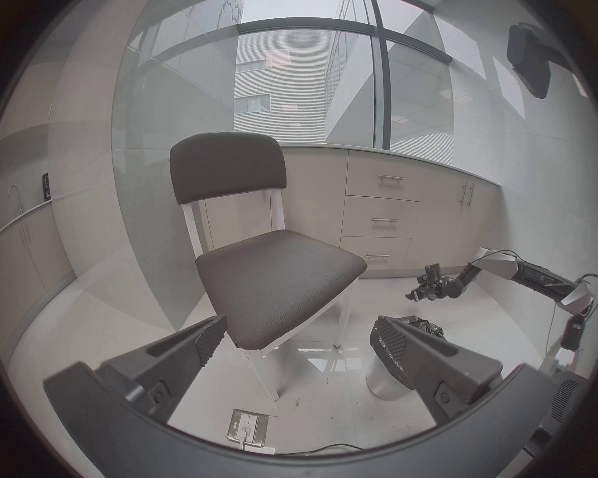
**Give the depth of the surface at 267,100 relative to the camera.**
Maybe 1.007 meters.

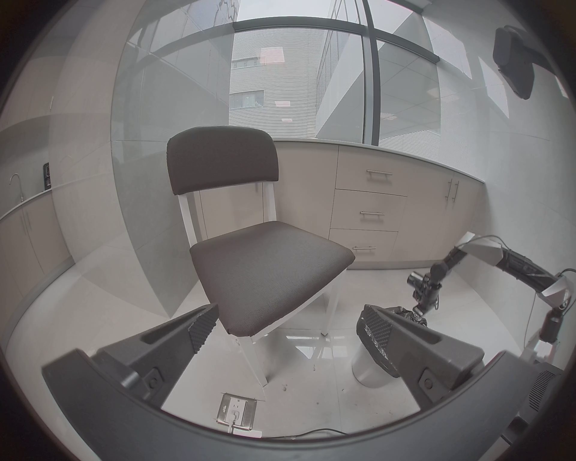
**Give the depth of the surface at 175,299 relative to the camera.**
Maybe 0.656 meters.

